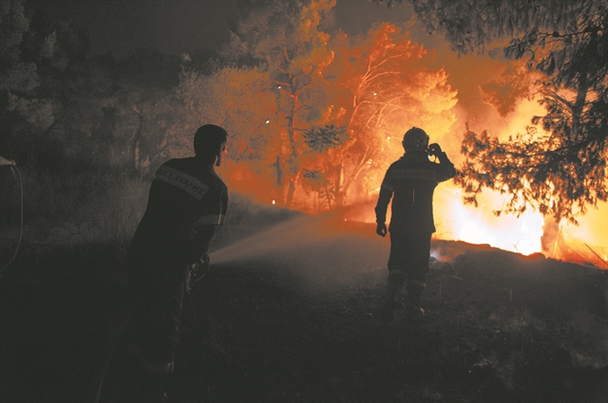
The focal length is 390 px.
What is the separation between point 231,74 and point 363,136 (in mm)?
8980

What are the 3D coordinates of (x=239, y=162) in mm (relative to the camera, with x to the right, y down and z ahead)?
(-3786, -2299, 23188)

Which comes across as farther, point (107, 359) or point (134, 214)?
point (134, 214)

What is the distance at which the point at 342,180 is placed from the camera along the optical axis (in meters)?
27.3

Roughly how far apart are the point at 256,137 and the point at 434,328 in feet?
57.9

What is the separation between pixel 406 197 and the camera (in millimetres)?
4719

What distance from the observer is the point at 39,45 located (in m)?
16.7

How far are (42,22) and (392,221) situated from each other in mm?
18896

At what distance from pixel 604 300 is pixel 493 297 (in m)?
1.33

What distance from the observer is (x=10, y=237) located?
628cm

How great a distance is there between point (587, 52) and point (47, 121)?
715 inches

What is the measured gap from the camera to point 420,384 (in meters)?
3.53

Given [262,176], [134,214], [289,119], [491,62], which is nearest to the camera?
[134,214]

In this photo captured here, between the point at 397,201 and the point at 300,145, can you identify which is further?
the point at 300,145

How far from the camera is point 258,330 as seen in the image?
4266 mm

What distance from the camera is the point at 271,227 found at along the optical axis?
10.9m

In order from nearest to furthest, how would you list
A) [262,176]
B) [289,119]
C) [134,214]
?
[134,214] → [289,119] → [262,176]

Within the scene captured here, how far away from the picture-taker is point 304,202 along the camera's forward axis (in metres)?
27.9

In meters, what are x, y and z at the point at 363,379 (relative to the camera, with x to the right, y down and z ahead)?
(0.53, 1.60, 3.51)

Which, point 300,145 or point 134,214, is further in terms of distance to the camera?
point 300,145

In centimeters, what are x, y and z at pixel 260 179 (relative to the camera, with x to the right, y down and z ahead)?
(-299, -151, 2719)

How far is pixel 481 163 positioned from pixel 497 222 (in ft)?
59.2

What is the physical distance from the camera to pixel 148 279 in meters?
2.96
